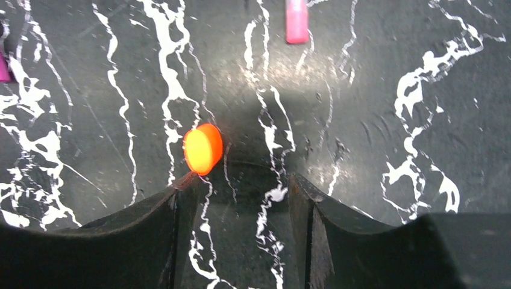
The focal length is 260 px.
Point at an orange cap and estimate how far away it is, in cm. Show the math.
Position in the image: (202, 148)
Endpoints: (196, 127), (212, 170)
Size in pixels = sqrt((212 - 196)^2 + (170 - 127)^2) = 46 px
Actual size ≈ 2.5 cm
Depth = focal length * actual size / size in pixels = 260 * 2.5 / 46 = 14.1 cm
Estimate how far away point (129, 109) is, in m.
0.172
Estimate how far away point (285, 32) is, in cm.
16.0
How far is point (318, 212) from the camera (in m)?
0.086
